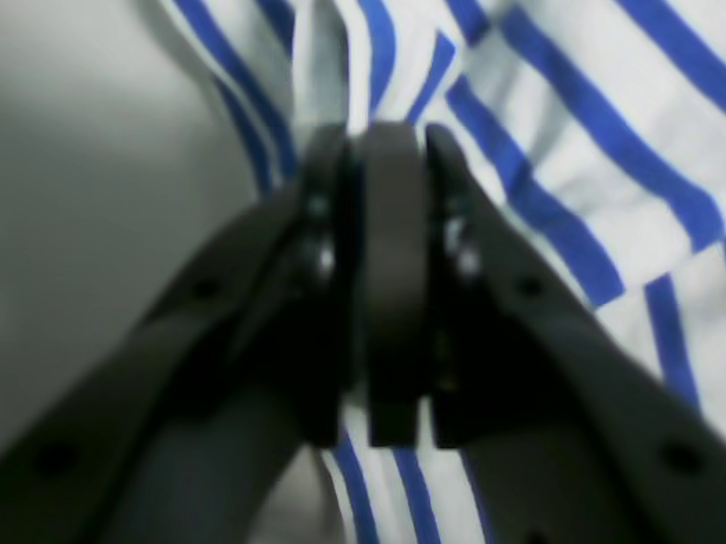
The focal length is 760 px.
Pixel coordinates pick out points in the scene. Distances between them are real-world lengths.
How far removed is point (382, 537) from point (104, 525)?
17.1 centimetres

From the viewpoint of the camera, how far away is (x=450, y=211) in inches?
3.74

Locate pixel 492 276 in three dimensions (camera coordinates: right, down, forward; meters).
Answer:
(0.014, 0.000, 0.085)

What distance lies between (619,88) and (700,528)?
12.2 cm

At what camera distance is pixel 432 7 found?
171 millimetres

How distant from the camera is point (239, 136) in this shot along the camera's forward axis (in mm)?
196

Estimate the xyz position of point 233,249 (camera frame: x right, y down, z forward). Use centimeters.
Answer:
(-1.6, -0.3, 9.2)

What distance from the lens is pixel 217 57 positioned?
0.190 metres

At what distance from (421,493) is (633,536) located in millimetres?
154

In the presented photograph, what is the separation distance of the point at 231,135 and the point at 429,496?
0.109 meters

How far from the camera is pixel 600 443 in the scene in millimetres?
65

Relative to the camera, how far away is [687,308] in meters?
0.178

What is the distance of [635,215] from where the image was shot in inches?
6.60

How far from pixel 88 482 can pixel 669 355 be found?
0.151m

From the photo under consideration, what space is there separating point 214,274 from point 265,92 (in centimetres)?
11.0

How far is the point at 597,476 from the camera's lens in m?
0.065

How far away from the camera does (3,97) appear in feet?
0.759

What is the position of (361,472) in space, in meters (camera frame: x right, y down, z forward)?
(0.000, 0.054, 0.212)
